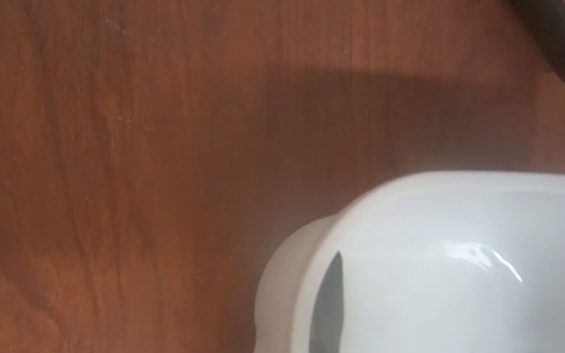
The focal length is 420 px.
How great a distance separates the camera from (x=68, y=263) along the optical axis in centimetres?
15.8

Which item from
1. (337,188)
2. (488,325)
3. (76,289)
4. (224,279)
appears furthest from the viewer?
(488,325)

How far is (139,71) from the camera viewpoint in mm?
180

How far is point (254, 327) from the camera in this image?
0.188 meters

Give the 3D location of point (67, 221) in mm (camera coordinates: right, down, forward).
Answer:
(-90, 16, 160)

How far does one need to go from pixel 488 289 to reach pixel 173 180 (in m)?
0.164

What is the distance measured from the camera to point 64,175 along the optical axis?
16.2 cm

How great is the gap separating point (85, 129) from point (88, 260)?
5.3 cm

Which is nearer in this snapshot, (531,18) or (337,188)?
(337,188)

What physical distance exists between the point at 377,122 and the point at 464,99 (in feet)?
0.153

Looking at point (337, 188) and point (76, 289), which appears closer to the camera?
point (76, 289)

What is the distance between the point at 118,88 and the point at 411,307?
16.7cm

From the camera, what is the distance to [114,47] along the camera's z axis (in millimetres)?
177

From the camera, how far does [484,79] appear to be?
9.73 inches

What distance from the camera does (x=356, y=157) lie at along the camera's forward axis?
0.217 metres

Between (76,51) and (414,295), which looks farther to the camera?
(414,295)

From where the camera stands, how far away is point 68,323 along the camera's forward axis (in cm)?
15.5

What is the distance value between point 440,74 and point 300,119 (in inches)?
2.89

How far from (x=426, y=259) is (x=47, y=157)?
18.3cm

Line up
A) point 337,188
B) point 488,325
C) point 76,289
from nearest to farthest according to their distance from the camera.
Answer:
point 76,289, point 337,188, point 488,325

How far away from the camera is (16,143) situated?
0.510 ft

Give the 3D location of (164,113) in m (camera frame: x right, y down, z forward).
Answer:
(-0.052, -0.026, 0.182)

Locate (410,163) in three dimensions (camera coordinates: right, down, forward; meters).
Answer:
(0.057, -0.004, 0.227)
